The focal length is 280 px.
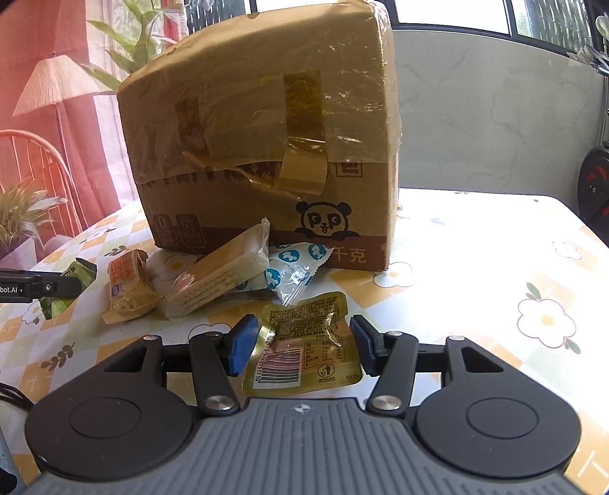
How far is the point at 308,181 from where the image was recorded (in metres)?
0.174

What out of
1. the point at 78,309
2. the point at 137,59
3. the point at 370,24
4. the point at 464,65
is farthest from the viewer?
the point at 464,65

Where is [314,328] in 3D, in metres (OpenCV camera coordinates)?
(0.006, 0.038, 0.139)

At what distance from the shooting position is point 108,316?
0.662 feet

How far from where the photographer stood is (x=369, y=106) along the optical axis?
0.176 metres

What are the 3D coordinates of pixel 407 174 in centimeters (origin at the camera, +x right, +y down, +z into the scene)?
(54.8, -40.9, 139.1)

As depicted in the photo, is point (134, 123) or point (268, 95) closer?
point (268, 95)

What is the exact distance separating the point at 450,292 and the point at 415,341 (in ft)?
0.464

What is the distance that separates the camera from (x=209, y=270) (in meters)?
0.217

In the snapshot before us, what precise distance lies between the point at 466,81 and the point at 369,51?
4.430 ft

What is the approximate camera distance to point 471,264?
233 millimetres

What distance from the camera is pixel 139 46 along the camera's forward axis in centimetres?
53.6

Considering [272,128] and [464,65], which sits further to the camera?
[464,65]

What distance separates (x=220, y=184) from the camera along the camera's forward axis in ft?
0.823

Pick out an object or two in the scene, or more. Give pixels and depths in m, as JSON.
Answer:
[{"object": "gold foil packet", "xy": [305, 354], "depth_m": 0.127}, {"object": "tall taped cardboard box", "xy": [259, 152], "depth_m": 0.219}, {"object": "blue-and-white packet", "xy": [293, 267], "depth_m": 0.217}, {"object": "cracker pack", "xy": [221, 274], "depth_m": 0.207}, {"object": "orange packet", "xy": [128, 278], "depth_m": 0.234}]

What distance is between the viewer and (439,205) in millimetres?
364

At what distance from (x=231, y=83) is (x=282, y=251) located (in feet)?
0.477

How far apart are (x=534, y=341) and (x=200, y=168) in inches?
12.29
